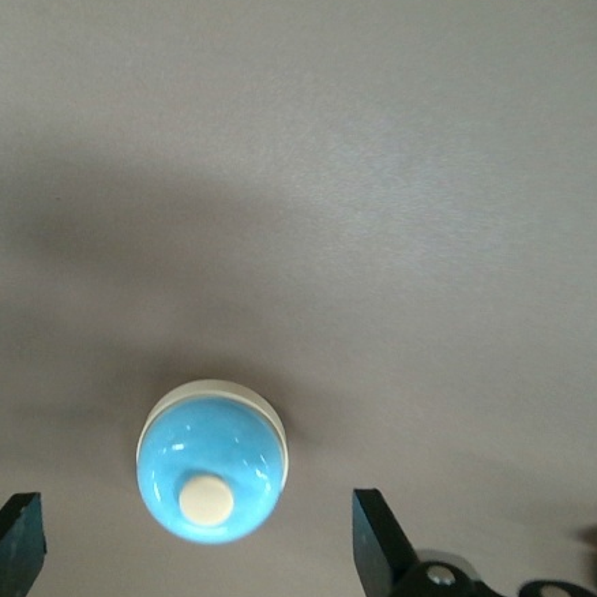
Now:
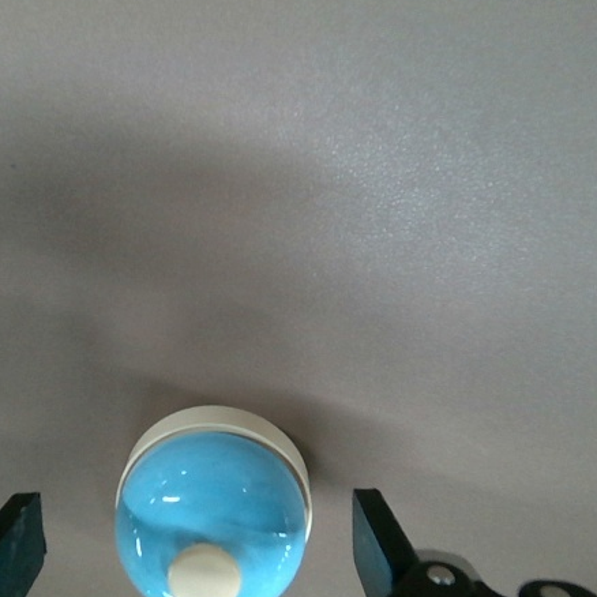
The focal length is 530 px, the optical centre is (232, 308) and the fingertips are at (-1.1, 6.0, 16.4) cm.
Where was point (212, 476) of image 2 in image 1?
[210, 430]
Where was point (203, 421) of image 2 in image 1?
[203, 390]
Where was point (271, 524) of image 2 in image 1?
[255, 463]
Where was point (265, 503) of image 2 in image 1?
[251, 450]
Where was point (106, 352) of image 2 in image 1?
[127, 339]
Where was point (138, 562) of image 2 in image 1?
[156, 495]
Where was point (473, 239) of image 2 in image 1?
[404, 248]
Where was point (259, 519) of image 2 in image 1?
[246, 460]
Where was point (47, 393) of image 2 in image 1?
[81, 372]
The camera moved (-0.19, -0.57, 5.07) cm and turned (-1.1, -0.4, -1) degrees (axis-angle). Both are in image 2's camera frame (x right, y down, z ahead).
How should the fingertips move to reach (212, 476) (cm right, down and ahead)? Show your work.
Same point in image 1: (210, 430)
Lens distortion: small
Corrected for the turn = (210, 430) rotated by (1.1, 0.4, 1) degrees = (212, 419)
Shift in y = 419 − 476 = -57 px
Pixels from centre = 419 − 308 = 111 px
Depth = (focal length × move down − pixels from centre × move ahead) / shift = (530 × (-0.57) − 111 × 5.07) / (-57) = (-302.1 − 562.77) / (-57) = -864.87 / (-57) = 15.2 cm
Right of the camera = (x − centre x) × depth / focal length = (212 − 232) × 15.2 / 530 = -0.6 cm
Down from the camera = (y − centre y) × depth / focal length = (476 − 308) × 15.2 / 530 = 4.8 cm
Offset = (right, down, depth) − fingertips = (-0.6, 4.8, 15.2) − (-1.1, 6.0, 16.4) = (0.5, -1.2, -1.2) cm
Is that point where the fingertips would close? maybe
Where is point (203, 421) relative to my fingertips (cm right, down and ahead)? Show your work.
Same point in image 1: (203, 390)
Lens distortion: small
Corrected for the turn = (203, 390) rotated by (1.1, 0.4, 1) degrees = (205, 379)
Shift in y = 379 − 421 = -42 px
Pixels from centre = 379 − 308 = 71 px
Depth = (focal length × move down − pixels from centre × move ahead) / shift = (530 × (-0.57) − 71 × 5.07) / (-42) = (-302.1 − 359.97) / (-42) = -662.07 / (-42) = 15.8 cm
Right of the camera = (x − centre x) × depth / focal length = (203 − 232) × 15.8 / 530 = -0.9 cm
Down from the camera = (y − centre y) × depth / focal length = (421 − 308) × 15.8 / 530 = 3.4 cm
Offset = (right, down, depth) − fingertips = (-0.9, 3.4, 15.8) − (-1.1, 6.0, 16.4) = (0.2, -2.6, -0.6) cm
Is that point where the fingertips would close? no
